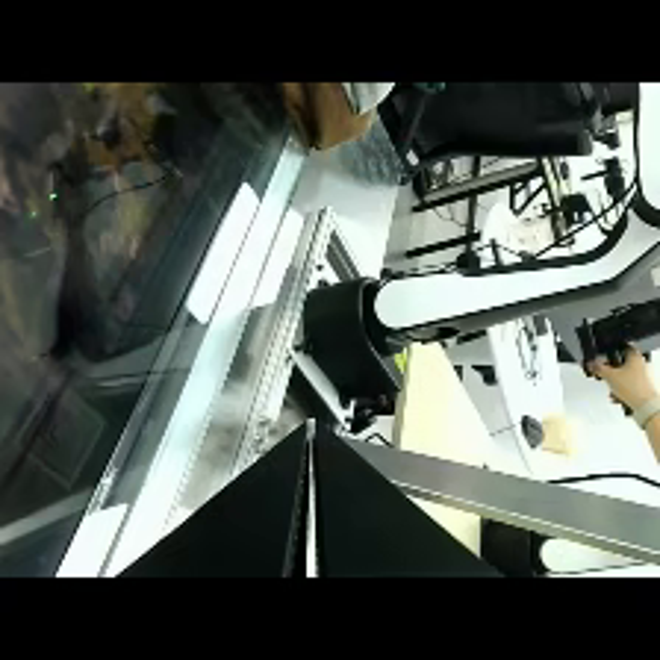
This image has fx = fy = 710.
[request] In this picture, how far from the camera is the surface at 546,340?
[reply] 2.113 m
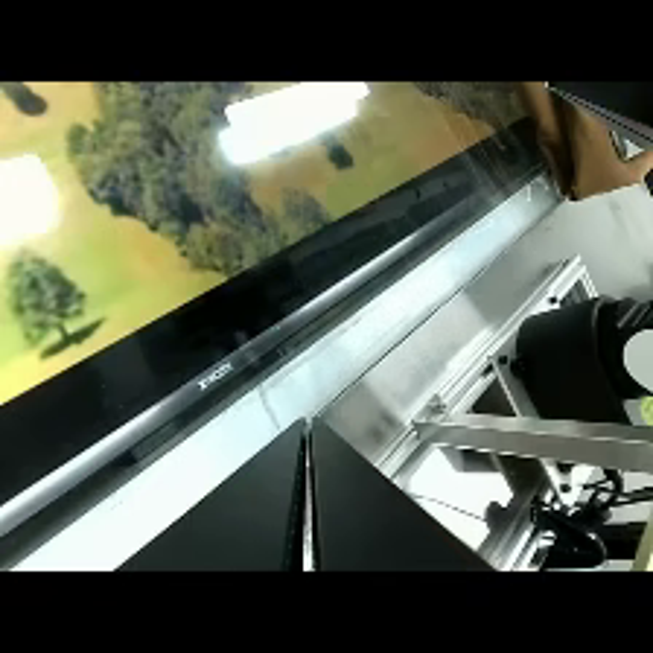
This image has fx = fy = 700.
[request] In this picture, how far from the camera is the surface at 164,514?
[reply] 0.369 m
